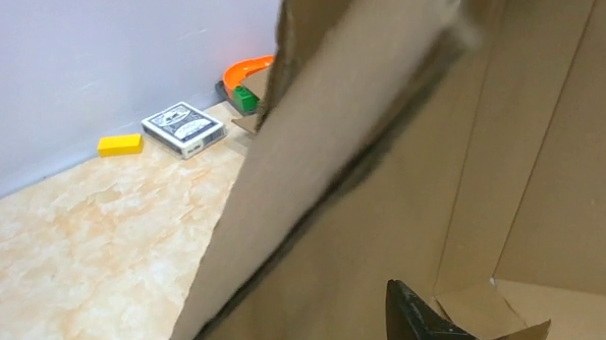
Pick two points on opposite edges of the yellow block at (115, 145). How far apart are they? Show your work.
Physical size ≈ 5.4 cm
Edges: (97, 147), (142, 143)
Size in pixels = √((142 − 97)² + (147 − 143)²) = 45 px
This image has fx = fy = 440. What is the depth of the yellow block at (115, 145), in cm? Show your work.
Depth = focal length × physical size ÷ size in pixels = 440 × 5.4 ÷ 45 = 52.8 cm
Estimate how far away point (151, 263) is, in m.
0.423
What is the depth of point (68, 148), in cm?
54.7
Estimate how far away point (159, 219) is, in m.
0.466
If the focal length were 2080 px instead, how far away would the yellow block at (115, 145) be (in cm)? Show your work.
Depth = focal length × physical size ÷ size in pixels = 2080 × 5.4 ÷ 45 = 249.6 cm
